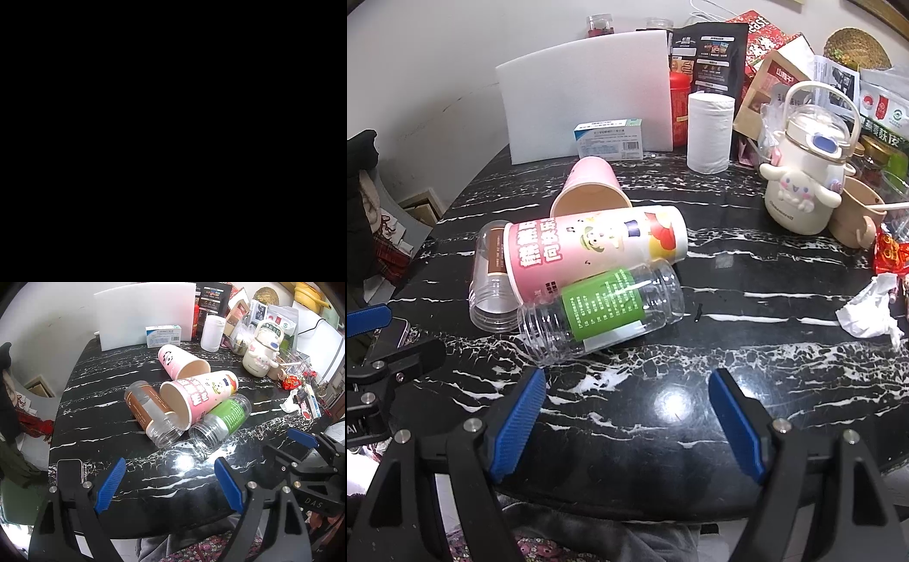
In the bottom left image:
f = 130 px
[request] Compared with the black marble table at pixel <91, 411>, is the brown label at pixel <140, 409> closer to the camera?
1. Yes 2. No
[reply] 1
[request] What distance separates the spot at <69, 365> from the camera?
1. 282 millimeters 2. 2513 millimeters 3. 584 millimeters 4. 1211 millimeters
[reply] 3
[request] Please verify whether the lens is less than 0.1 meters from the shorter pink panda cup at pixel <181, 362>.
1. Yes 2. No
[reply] 2
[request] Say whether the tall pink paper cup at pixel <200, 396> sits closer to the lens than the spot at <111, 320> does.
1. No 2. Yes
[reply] 2
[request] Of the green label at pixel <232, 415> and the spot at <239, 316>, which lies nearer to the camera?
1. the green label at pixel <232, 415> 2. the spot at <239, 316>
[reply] 1
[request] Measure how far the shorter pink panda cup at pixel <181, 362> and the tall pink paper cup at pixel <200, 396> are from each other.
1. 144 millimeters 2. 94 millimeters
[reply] 2
